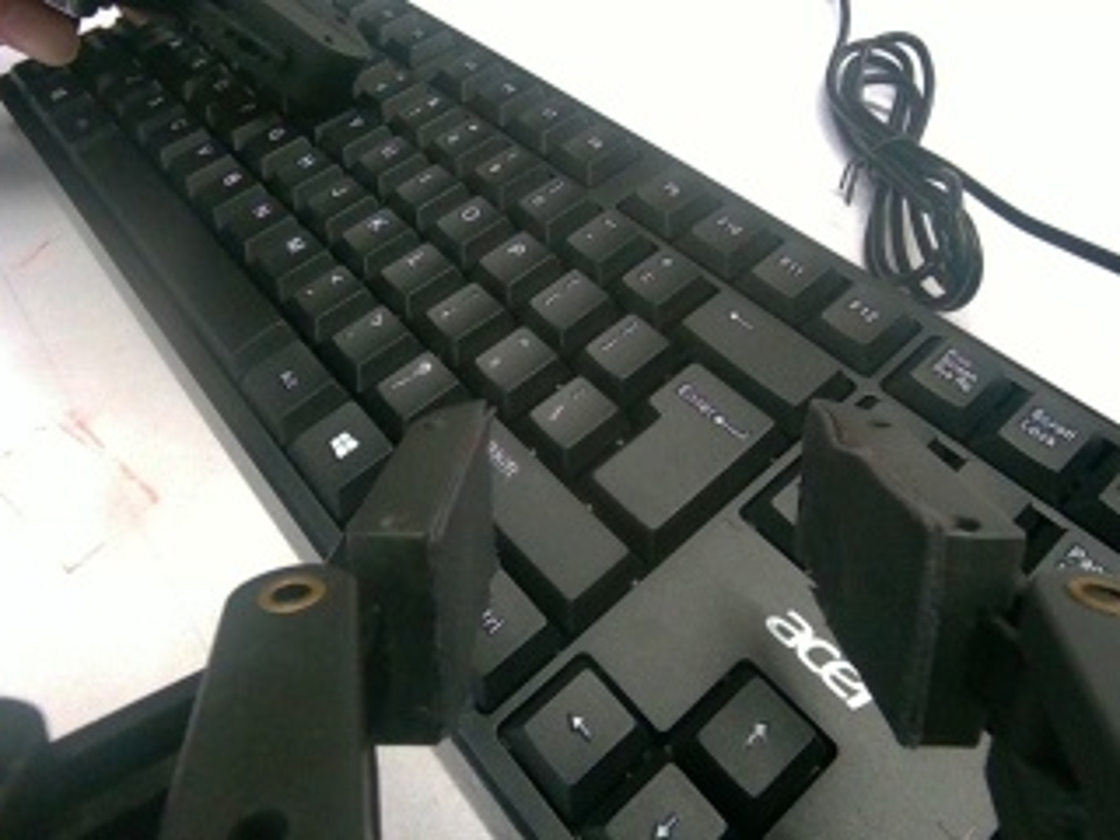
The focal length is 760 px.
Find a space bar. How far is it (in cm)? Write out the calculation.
Position in the image: (229, 309)
Edge pixels: (155, 268), (203, 228)
Apparent size = √((203 − 155)² + (268 − 228)²) = 62 px
True size ≈ 1.6 cm
Distance = focal length × true size / apparent size = 760 × 1.6 / 62 = 19.6 cm
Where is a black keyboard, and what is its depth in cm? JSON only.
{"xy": [418, 253], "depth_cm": 18.0}
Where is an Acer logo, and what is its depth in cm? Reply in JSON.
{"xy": [789, 628], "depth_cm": 12.6}
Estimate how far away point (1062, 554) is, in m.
0.12
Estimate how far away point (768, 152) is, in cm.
22.8
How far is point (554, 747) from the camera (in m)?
0.12
